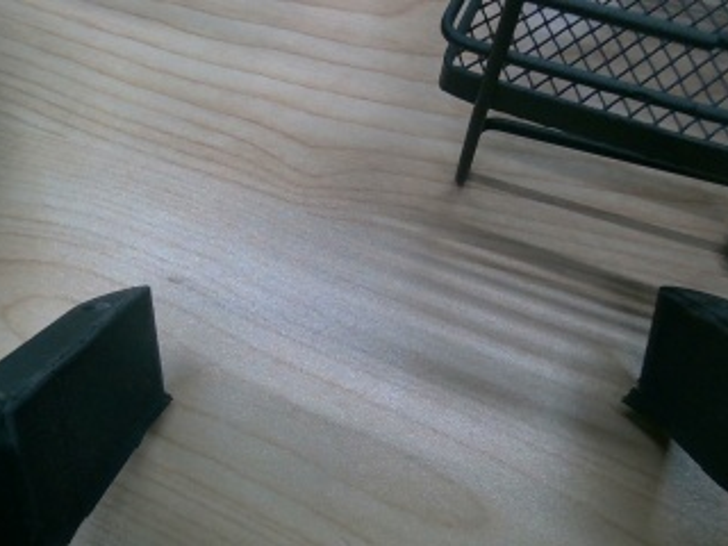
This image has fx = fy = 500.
Next: the spot at (383, 497) or the spot at (76, 383), which is closer to the camera? Answer: Pretty sure it's the spot at (76, 383).
How far does the spot at (331, 283) lie from the point of view of this shot? Answer: I'd estimate 106 mm.
What is the distance between the camera and the spot at (292, 358)? Answer: 99 mm or so.
